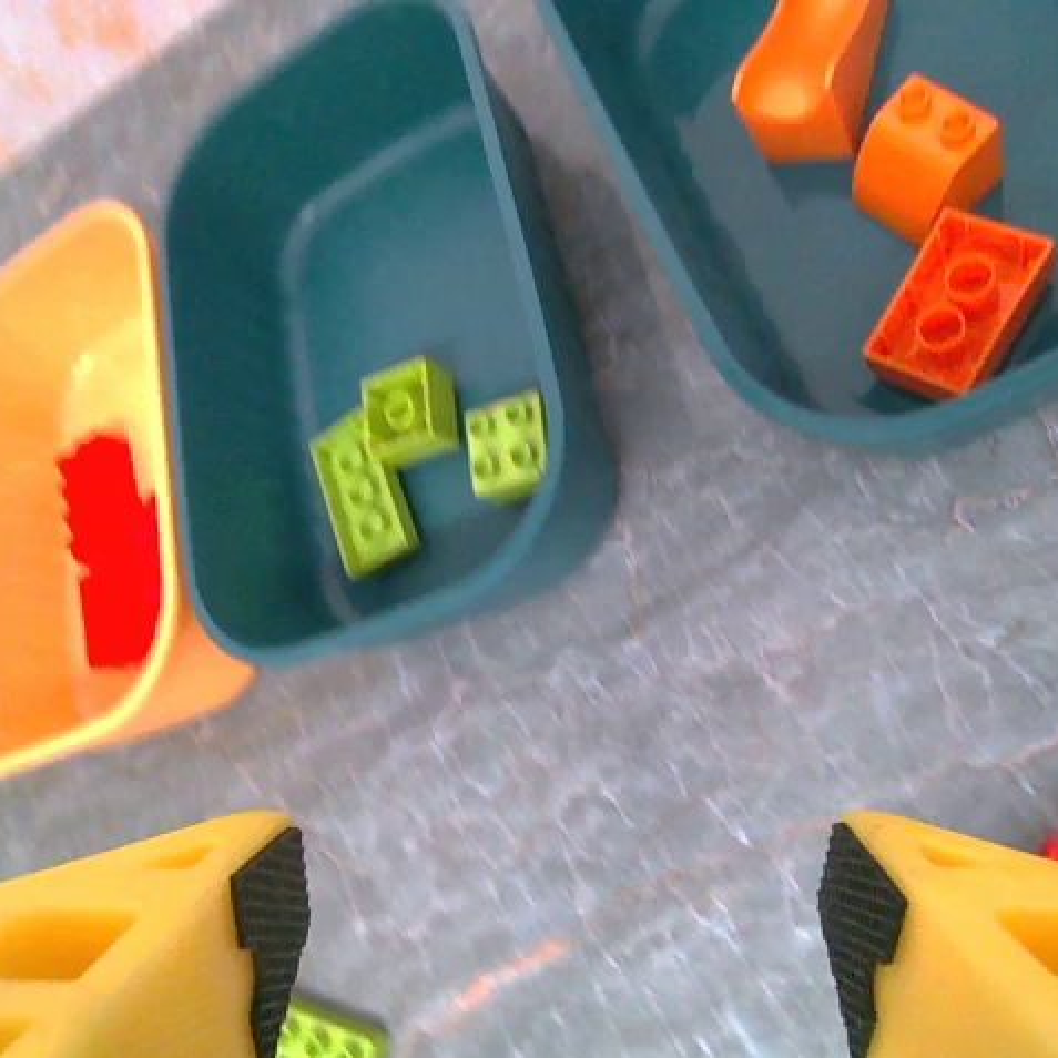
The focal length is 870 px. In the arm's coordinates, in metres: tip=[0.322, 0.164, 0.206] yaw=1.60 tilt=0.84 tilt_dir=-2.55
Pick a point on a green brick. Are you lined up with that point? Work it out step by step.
Green brick: at (333, 1034)
Where the gripper would land, going straight down: (893, 772)
Gap right in the image ≈ -0.203 m
Gap up in the image ≈ -0.099 m
Image right, in the arm's axes = (cos(yaw), sin(yaw)) = (cos(1.60), sin(1.60)) = (-0.029, 1.000)
Image up, in the arm's axes = (-sin(yaw), cos(yaw)) = (-1.000, -0.029)
Move = gap right × image right + gap up × image up = -0.203 × (-0.029, 1.000) + (-0.099) × (-1.000, -0.029) = (0.105, -0.200) m
Goal = tip + move = (0.322, 0.164) + (0.105, -0.200) = (0.427, -0.036) m
Distance to move = √(0.105² + (-0.200)²) = 0.226 m
Lined up (within 0.02 m)? 0.226 ≥ 0.02, so no
